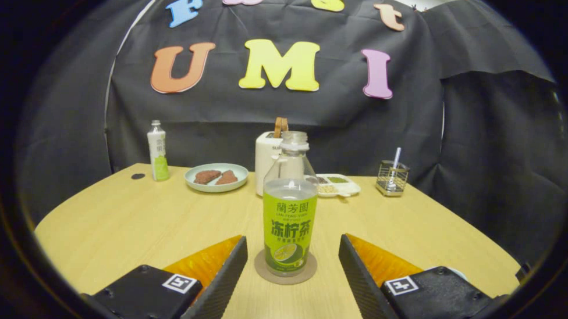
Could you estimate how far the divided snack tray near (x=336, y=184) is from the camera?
Depth: 55.6 centimeters.

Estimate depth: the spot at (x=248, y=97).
Approximately 70.0 centimeters.

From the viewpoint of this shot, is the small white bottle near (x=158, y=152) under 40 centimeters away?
no

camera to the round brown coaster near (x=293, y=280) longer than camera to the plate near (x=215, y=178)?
no

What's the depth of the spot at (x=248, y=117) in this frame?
The depth is 71.4 centimeters.

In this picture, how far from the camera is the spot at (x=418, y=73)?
The spot at (x=418, y=73) sits about 69.0 centimeters away.

